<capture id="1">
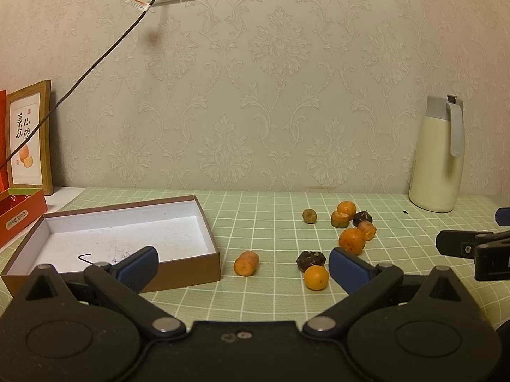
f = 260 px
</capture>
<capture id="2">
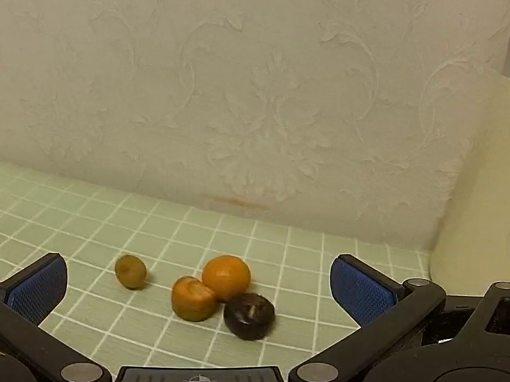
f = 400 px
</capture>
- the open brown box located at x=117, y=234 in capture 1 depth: 44.8cm.
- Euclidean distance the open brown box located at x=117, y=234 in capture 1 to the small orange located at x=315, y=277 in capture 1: 35.8cm.
